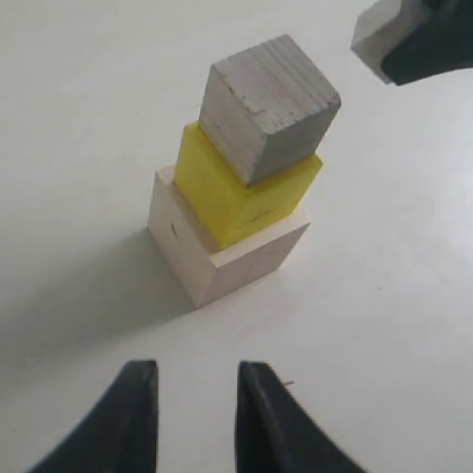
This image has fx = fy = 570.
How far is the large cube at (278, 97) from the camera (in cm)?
29.2
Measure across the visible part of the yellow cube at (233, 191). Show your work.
True span ≈ 7.8 cm
Edge pixels: (175, 176), (293, 208)
Span in the image = √((293 - 175)² + (208 - 176)²) = 122 px
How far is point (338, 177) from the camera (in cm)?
50.5
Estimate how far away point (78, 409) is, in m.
0.386
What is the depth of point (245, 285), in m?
0.444
